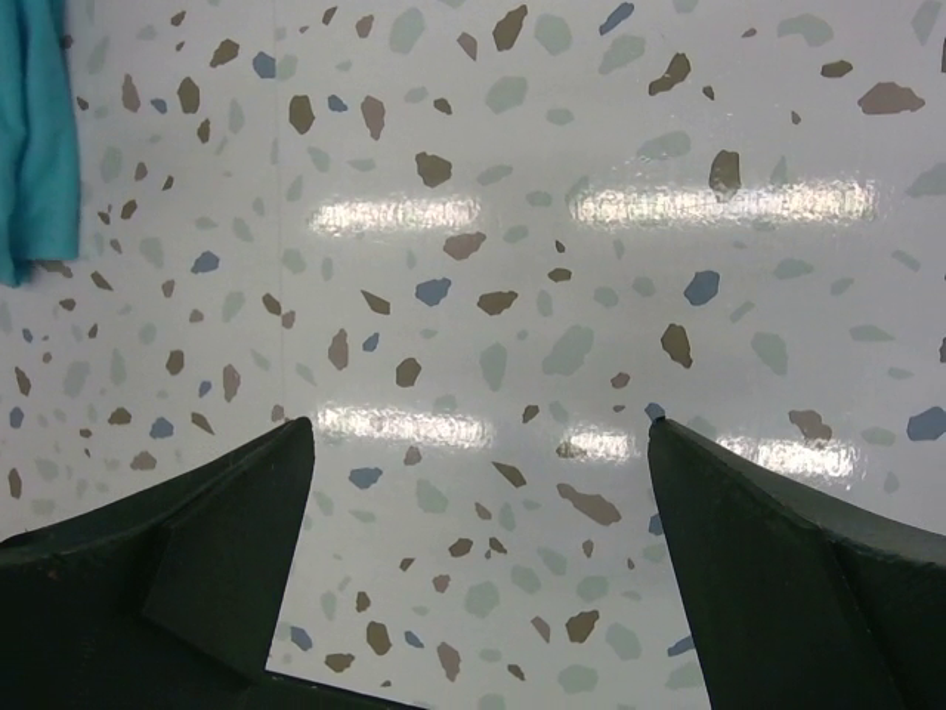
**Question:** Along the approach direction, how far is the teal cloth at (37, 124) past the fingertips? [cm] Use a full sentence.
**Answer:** Counting only the direction the gripper points, the teal cloth is ahead of the jaw tips by 23.0 cm.

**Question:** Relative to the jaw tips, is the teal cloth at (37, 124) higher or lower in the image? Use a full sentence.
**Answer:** The teal cloth at (37, 124) is higher in the image.

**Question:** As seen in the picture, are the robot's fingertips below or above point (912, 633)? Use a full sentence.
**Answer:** The robot's fingertips appear above point (912, 633) in the picture.

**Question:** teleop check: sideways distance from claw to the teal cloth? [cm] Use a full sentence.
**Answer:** The horizontal offset in the image from the tool tip to the teal cloth is 25.2 cm to the left.

